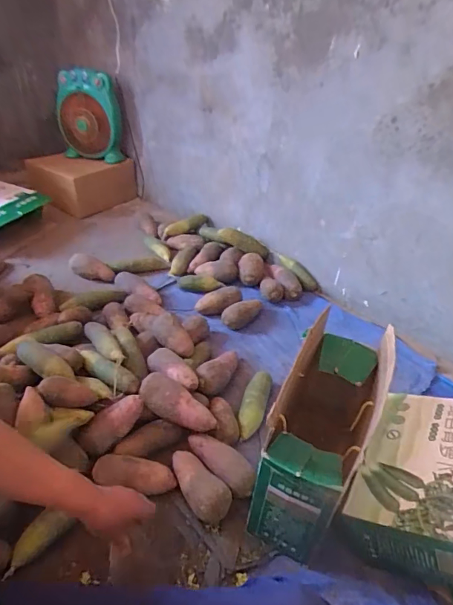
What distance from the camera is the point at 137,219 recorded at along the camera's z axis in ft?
5.257

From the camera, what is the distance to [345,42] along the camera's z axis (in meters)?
1.034

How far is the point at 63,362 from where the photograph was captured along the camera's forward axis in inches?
36.10

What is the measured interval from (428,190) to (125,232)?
101.5cm

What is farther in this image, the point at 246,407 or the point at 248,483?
the point at 246,407

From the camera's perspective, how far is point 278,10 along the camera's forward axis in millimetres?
1051

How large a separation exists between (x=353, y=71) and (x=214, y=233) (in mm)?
659

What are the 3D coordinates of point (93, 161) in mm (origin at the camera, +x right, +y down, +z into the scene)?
(-507, -538, 1606)

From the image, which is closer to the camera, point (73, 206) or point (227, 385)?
point (227, 385)

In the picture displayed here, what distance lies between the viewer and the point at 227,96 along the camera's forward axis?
1340 mm

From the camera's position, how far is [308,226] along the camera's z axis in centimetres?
139.1

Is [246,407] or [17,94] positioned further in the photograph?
[17,94]

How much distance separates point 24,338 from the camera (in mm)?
1009

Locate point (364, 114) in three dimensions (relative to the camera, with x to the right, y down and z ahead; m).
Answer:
(0.371, -0.507, 1.132)

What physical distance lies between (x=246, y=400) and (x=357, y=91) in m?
0.857

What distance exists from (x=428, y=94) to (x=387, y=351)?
66.3cm

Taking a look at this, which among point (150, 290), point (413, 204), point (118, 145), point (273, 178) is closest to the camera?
point (413, 204)

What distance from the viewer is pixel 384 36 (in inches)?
39.48

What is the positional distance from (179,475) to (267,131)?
1.044 metres

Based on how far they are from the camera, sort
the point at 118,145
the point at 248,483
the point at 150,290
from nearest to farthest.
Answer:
the point at 248,483 < the point at 150,290 < the point at 118,145

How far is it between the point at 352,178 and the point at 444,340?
21.71 inches

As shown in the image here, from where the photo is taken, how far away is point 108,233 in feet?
5.048

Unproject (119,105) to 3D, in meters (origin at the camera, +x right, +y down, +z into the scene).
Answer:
(-0.375, -0.688, 1.467)
